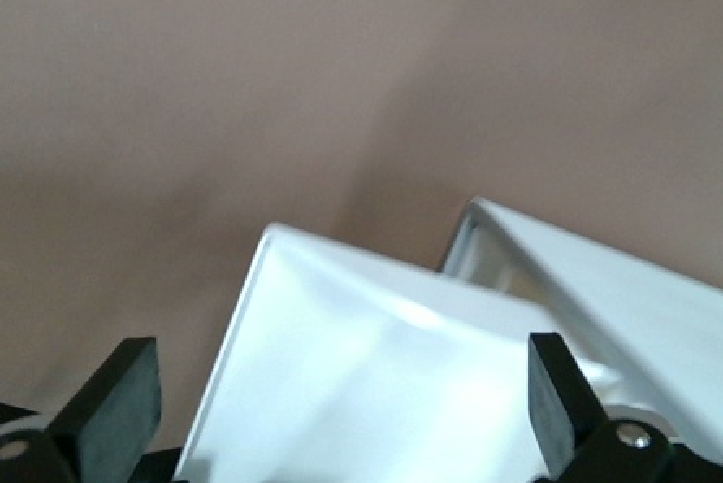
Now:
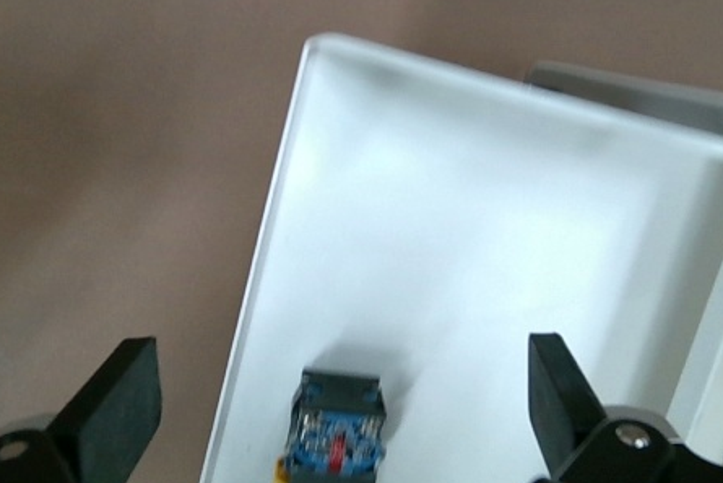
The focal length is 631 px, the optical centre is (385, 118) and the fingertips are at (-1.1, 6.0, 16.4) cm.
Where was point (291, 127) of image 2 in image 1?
[245, 299]
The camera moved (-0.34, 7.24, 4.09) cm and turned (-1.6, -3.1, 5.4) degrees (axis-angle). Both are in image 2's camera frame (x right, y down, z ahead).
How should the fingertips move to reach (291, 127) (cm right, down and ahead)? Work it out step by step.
Same point in image 1: (245, 299)
Lens distortion: small
Without the rotation = (245, 299) rotated by (1.6, 3.1, -5.4) degrees = (298, 289)
Disparity in y = 289 - 127 = 162 px
Pixels from centre = 289 - 118 = 171 px
Depth = (focal length * move down - pixels from centre * move ahead) / disparity = (631 * 7.24 - 171 * 4.09) / 162 = (4568.44 - 699.39) / 162 = 3869.05 / 162 = 23.9 cm
Right of the camera = (x - centre x) * depth / focal length = (291 - 385) * 23.9 / 631 = -3.6 cm
Down from the camera = (y - centre y) * depth / focal length = (127 - 118) * 23.9 / 631 = 0.3 cm
Offset = (right, down, depth) - fingertips = (-3.6, 0.3, 23.9) - (-1.1, 6.0, 16.4) = (-2.5, -5.7, 7.5) cm
Between the fingers? no
